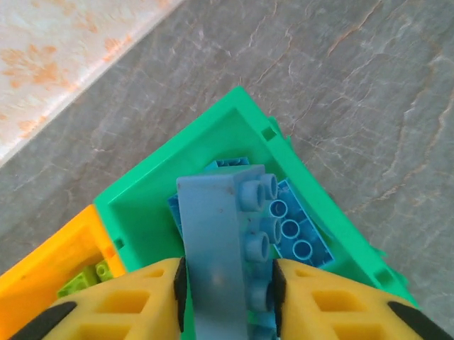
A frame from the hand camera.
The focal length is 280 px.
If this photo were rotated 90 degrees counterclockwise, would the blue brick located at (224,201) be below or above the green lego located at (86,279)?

above

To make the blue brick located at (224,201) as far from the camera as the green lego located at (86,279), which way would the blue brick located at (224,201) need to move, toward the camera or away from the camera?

away from the camera

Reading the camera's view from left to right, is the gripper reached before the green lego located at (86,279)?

no

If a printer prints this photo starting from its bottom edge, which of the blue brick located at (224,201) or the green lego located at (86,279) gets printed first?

the green lego

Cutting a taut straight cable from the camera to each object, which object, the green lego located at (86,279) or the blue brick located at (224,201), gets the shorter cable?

the blue brick

